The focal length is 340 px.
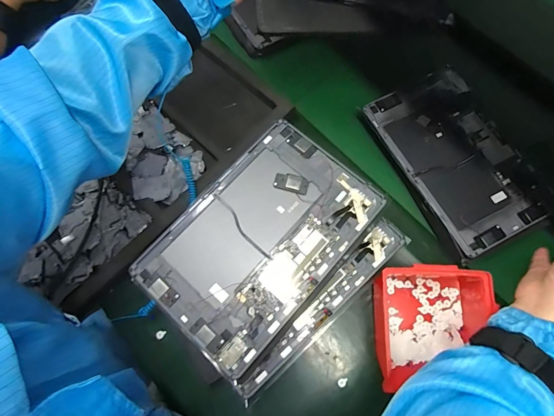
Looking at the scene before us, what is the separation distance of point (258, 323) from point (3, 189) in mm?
250

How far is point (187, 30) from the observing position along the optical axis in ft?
1.18

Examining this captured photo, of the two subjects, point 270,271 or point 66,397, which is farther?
point 270,271

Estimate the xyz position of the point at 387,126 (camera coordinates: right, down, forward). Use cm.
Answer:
(15.9, -11.8, 48.7)

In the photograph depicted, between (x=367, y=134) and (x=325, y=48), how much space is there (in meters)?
0.16

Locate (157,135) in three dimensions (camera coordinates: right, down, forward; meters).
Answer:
(-0.172, -0.104, 0.486)

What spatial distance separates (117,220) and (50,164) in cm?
18.3

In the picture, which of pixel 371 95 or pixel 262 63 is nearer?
pixel 371 95

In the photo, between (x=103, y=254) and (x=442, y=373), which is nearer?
(x=442, y=373)

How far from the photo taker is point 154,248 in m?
0.38

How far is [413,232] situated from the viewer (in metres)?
0.45

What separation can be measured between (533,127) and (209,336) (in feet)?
1.70

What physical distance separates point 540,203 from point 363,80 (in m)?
0.29

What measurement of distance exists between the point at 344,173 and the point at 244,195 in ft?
0.40

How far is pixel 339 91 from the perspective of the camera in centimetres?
52.0

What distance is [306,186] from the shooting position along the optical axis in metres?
0.40

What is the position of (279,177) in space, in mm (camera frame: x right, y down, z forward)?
(4, -37, 404)

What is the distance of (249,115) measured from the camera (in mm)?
493

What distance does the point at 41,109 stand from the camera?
27.1 cm

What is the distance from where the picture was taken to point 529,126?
0.48m

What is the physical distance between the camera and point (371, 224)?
0.38 metres

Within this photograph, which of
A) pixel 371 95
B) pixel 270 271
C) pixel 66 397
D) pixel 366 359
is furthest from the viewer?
pixel 371 95

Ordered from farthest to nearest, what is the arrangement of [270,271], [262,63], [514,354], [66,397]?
1. [262,63]
2. [270,271]
3. [514,354]
4. [66,397]
